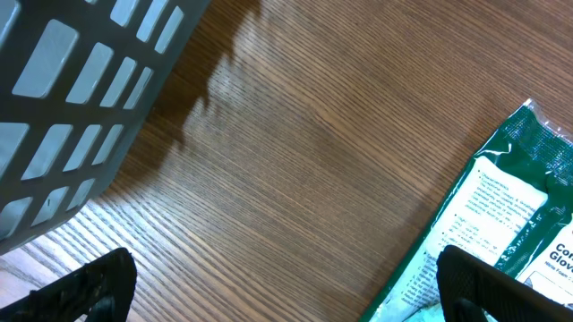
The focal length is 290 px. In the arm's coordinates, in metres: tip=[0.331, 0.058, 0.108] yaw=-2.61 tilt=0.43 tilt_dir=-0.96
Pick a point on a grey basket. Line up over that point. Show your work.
Grey basket: at (90, 50)
Where the gripper would land: (292, 203)
Error right in the picture ~ -0.086 m
Error up in the picture ~ 0.079 m
Picture right, in the arm's axes = (cos(yaw), sin(yaw)) = (cos(-2.61), sin(-2.61)) = (-0.862, -0.507)
Picture up, in the arm's axes = (-sin(yaw), cos(yaw)) = (0.507, -0.862)
Move = error right * picture right + error up * picture up = -0.086 * (-0.862, -0.507) + 0.079 * (0.507, -0.862) = (0.114, -0.024) m
Goal = tip + move = (0.331, 0.058) + (0.114, -0.024) = (0.445, 0.034) m
Distance to move = sqrt(0.114**2 + (-0.024)**2) = 0.116 m
Lined up to begin with (within 0.02 m)? 0.116 >= 0.02, so no
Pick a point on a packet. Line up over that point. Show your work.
Packet: at (502, 217)
Where the gripper would land: (292, 203)
Error right in the picture ~ 0.143 m
Error up in the picture ~ -0.007 m
Picture right, in the arm's axes = (cos(yaw), sin(yaw)) = (cos(-2.61), sin(-2.61)) = (-0.862, -0.507)
Picture up, in the arm's axes = (-sin(yaw), cos(yaw)) = (0.507, -0.862)
Move = error right * picture right + error up * picture up = 0.143 * (-0.862, -0.507) + (-0.007) * (0.507, -0.862) = (-0.127, -0.066) m
Goal = tip + move = (0.331, 0.058) + (-0.127, -0.066) = (0.204, -0.008) m
Distance to move = sqrt((-0.127)**2 + (-0.066)**2) = 0.143 m
Lined up to begin with (within 0.02 m)? 0.143 >= 0.02, so no
